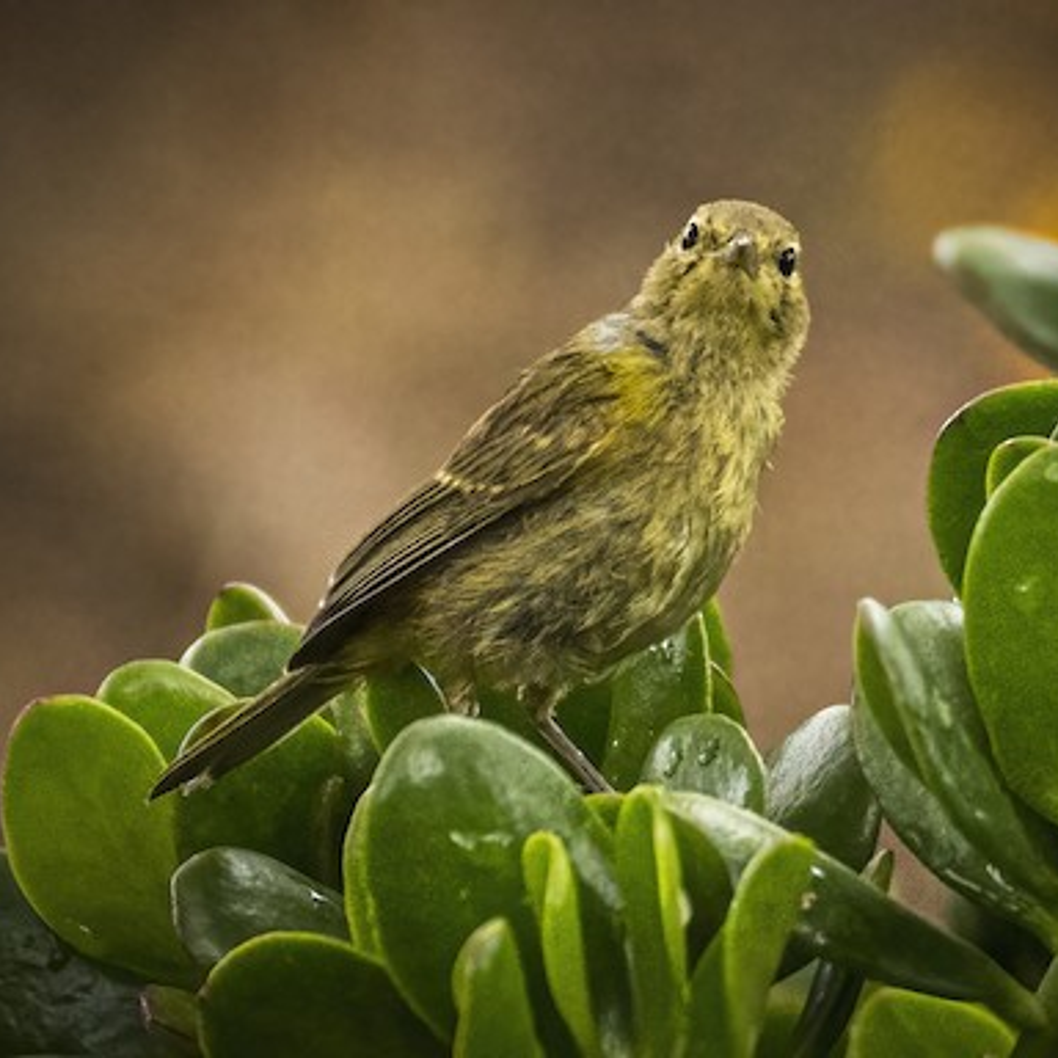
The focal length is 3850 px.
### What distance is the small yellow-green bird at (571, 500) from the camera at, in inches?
Estimated at 18.8 in.

